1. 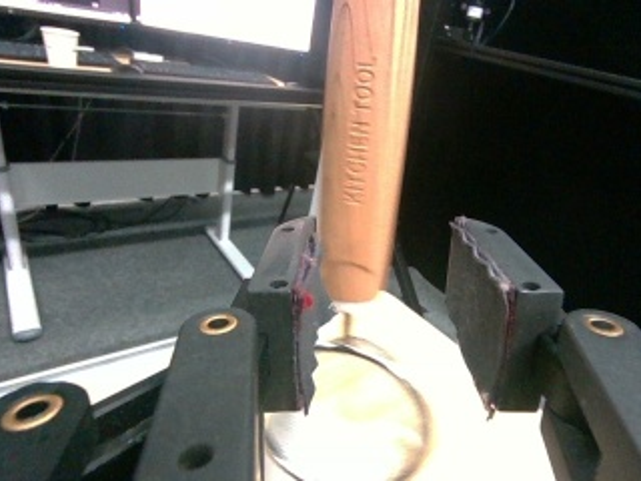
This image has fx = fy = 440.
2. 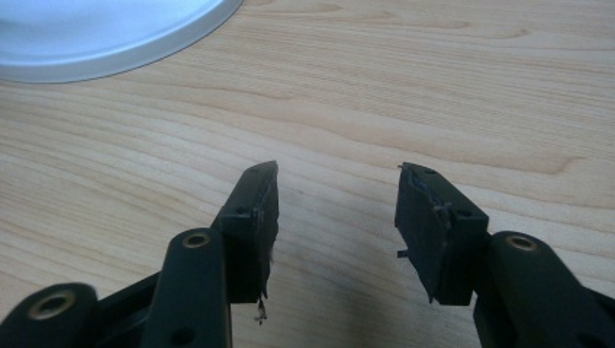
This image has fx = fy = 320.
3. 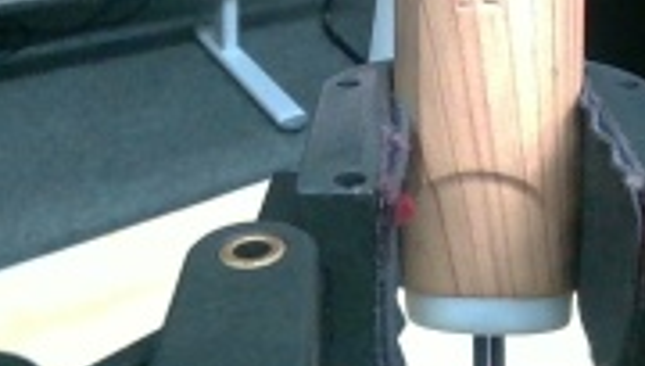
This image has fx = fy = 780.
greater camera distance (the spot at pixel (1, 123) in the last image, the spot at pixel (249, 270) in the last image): the spot at pixel (1, 123) in the last image
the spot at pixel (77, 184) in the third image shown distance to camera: 1.51 m
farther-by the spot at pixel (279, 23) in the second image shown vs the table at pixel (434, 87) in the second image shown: 0.04 m
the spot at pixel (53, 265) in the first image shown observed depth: 1.58 m
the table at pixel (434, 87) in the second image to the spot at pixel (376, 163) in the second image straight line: 0.06 m
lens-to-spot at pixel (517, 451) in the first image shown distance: 0.47 m
